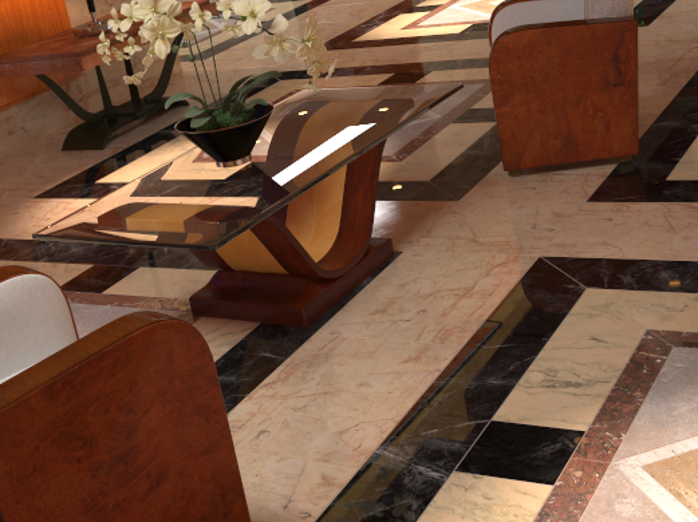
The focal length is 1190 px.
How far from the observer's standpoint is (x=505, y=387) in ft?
10.6

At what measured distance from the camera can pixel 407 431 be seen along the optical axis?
3106mm

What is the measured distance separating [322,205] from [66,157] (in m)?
2.71

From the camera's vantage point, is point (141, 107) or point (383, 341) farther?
point (141, 107)

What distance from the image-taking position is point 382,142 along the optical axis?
13.6 ft

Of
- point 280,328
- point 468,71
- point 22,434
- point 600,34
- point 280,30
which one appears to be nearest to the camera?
point 22,434

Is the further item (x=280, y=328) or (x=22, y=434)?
(x=280, y=328)

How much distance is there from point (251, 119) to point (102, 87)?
9.14 ft

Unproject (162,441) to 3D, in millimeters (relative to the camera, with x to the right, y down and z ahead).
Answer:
(-395, 380, 2539)

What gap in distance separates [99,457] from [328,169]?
1465 millimetres

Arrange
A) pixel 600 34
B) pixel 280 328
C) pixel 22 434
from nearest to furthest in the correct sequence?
pixel 22 434 < pixel 280 328 < pixel 600 34

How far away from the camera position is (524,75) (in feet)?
15.1

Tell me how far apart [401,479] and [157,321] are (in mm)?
772

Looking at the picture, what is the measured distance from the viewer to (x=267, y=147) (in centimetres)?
402

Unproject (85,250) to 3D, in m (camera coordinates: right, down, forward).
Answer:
(-1.10, -0.04, 4.89)

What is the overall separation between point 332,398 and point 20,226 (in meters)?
2.56

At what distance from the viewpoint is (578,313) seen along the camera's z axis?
3.57 metres

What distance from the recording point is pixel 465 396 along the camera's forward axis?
322 centimetres

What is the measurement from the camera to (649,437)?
2906mm

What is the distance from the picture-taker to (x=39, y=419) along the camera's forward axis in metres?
2.33

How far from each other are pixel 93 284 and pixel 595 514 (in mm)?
2414

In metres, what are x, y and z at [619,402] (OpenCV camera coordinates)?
(0.67, 0.35, 3.07)

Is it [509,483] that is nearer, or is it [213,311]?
[509,483]
